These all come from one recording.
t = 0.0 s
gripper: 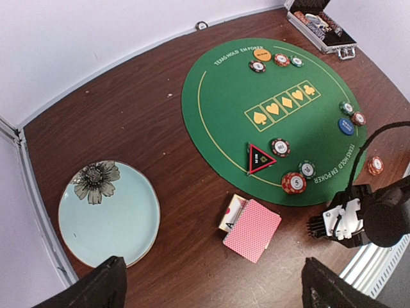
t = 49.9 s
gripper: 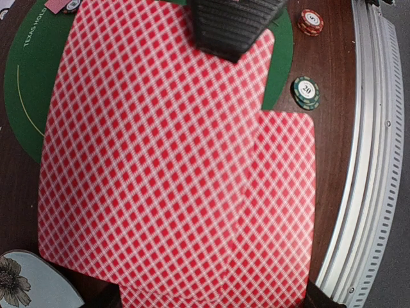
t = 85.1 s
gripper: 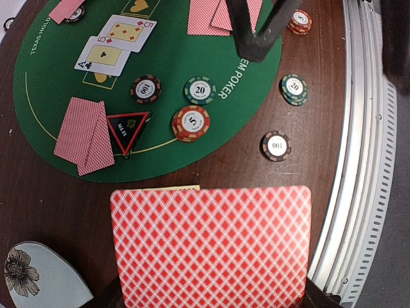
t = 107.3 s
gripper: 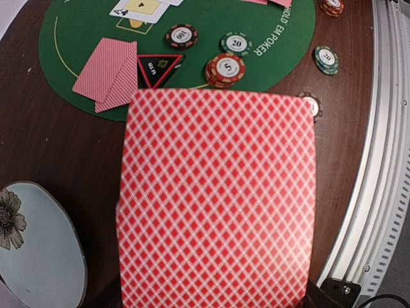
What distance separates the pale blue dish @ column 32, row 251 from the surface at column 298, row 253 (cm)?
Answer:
33.5 cm
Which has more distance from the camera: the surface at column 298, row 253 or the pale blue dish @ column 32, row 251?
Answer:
It's the pale blue dish @ column 32, row 251.
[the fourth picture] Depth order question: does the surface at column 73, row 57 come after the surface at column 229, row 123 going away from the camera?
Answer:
yes
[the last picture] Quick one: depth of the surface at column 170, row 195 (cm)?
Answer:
6.2 cm.
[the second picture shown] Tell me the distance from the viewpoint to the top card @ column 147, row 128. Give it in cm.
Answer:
Roughly 5.2 cm.
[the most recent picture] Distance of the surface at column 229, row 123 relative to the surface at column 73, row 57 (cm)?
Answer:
The distance is about 30.9 cm.
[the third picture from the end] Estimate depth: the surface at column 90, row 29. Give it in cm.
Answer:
The depth is 4.9 cm.
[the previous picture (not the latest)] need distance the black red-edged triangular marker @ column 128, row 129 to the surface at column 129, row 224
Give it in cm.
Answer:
Somewhere around 21.7 cm.
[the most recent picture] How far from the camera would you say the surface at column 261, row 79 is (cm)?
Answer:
That's 25.0 cm.
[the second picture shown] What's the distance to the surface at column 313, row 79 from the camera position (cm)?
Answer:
I'd say 27.0 cm.
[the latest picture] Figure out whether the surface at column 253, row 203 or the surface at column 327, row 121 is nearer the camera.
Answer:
The surface at column 253, row 203 is in front.
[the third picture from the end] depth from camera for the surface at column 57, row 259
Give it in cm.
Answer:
Around 5.2 cm.
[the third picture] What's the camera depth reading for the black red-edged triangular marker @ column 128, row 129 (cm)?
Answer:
25.5 cm.
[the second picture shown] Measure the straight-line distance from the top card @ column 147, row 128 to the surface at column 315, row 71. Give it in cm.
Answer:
roughly 30.2 cm
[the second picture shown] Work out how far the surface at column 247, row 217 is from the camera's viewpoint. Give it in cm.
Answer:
Roughly 6.1 cm from the viewpoint.
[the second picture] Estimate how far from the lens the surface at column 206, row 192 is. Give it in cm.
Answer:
About 5.2 cm from the camera.
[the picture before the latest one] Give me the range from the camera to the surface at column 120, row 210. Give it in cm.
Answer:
Close to 6.1 cm.
